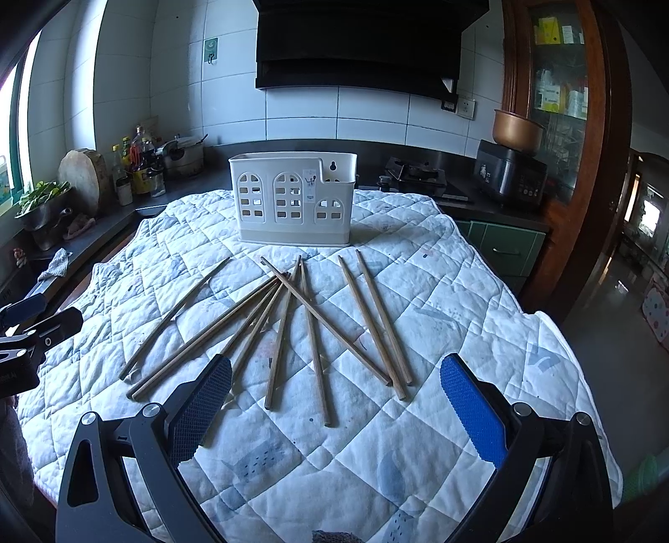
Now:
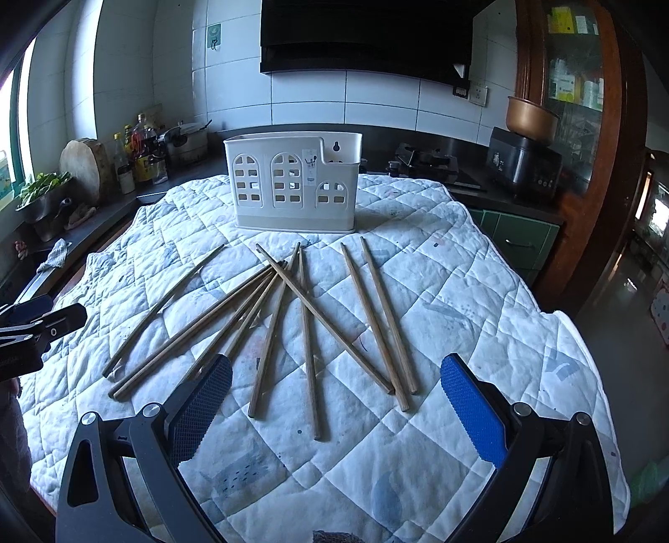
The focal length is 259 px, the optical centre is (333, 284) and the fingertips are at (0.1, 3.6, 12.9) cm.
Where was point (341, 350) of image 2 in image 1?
[344, 349]
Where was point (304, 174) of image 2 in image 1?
[304, 192]
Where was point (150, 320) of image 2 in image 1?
[164, 327]
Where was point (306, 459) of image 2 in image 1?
[318, 443]
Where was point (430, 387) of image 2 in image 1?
[422, 379]
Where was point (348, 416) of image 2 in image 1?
[353, 404]
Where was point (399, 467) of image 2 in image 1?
[400, 447]
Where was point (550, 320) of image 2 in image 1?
[531, 320]
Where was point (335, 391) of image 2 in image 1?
[340, 384]
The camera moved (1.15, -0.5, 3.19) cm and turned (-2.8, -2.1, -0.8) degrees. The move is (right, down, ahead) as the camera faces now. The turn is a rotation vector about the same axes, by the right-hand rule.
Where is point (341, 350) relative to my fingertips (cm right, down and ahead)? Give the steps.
In image 1: (344, 349)
Lens distortion: small
Without the rotation = (344, 349) rotated by (2.8, 2.1, 0.8) degrees = (353, 336)
Disparity in y = 336 − 350 = -14 px
Pixels from centre = 336 − 284 = 52 px
Depth = (focal length × move down − pixels from centre × move ahead) / disparity = (259 × (-0.5) − 52 × 3.19) / (-14) = (-129.5 − 165.88) / (-14) = -295.38 / (-14) = 21.1 cm
Right of the camera = (x − centre x) × depth / focal length = (341 − 333) × 21.1 / 259 = 0.7 cm
Down from the camera = (y − centre y) × depth / focal length = (350 − 284) × 21.1 / 259 = 5.4 cm
From the fingertips = (right, down, depth) − fingertips = (0.7, 5.4, 21.1) − (0.1, 3.6, 12.9) = (0.6, 1.8, 8.2) cm
Between the fingers? no
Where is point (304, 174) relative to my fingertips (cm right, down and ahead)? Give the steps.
In image 1: (304, 192)
Lens distortion: small
Without the rotation = (304, 192) rotated by (2.8, 2.1, 0.8) degrees = (315, 177)
Disparity in x = 315 − 304 = 11 px
Pixels from centre = 315 − 333 = -18 px
Depth = (focal length × move right − pixels from centre × move ahead) / disparity = (259 × 1.15 − (-18) × 3.19) / 11 = (297.85 − (-57.42)) / 11 = 355.27 / 11 = 32.3 cm
Right of the camera ≈ -3.9 cm
Down from the camera ≈ -14.7 cm
From the fingertips = (right, down, depth) − fingertips = (-3.9, -14.7, 32.3) − (0.1, 3.6, 12.9) = (-4.0, -18.3, 19.4) cm
Between the fingers? no
